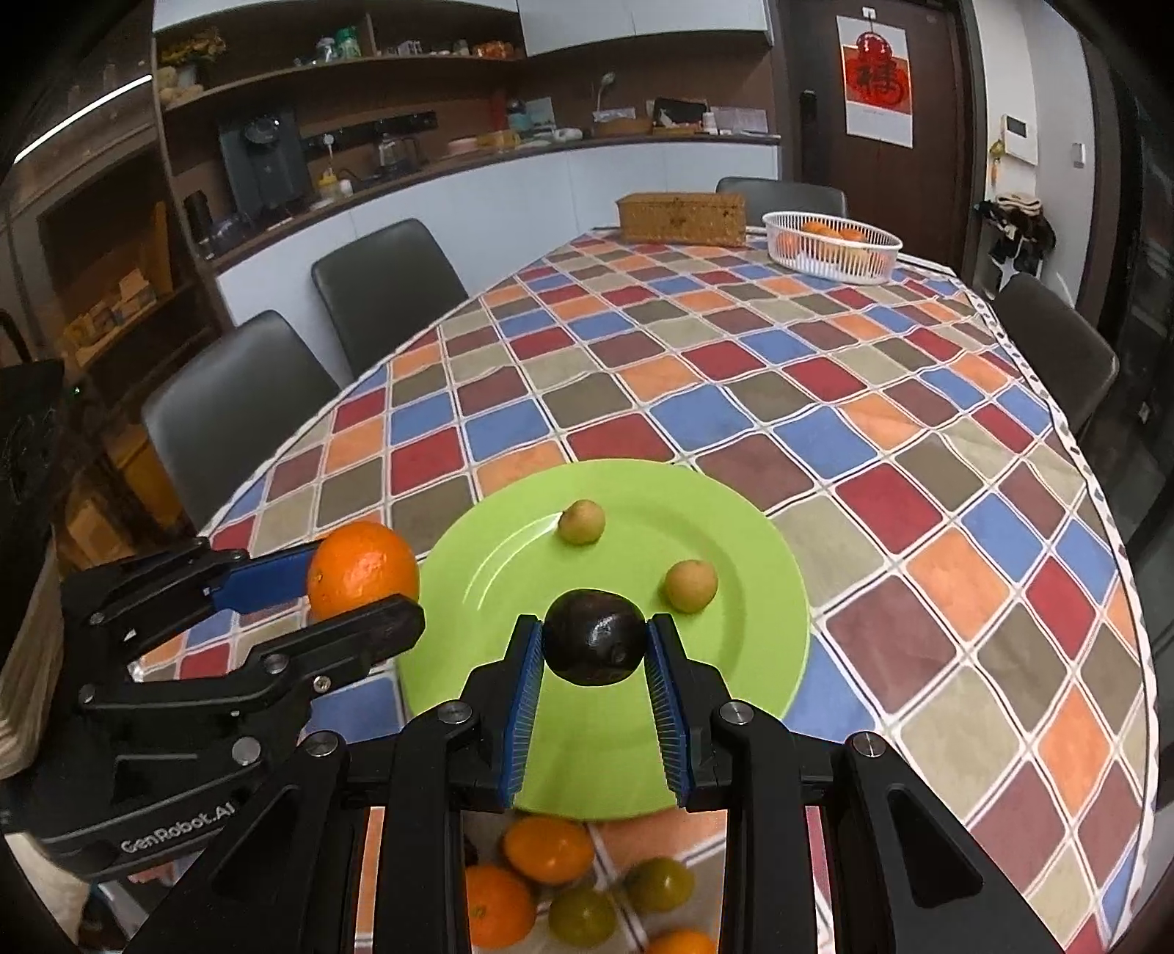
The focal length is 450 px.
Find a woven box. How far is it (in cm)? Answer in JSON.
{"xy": [682, 219], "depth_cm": 75.0}
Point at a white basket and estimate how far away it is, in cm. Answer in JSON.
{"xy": [830, 245], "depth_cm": 56.0}
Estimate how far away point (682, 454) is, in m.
0.335
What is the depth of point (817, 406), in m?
0.361
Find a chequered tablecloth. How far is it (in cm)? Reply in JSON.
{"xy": [734, 382], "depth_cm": 39.8}
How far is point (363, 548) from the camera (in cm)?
12.8
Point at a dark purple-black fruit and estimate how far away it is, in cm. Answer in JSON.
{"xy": [594, 637], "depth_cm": 10.9}
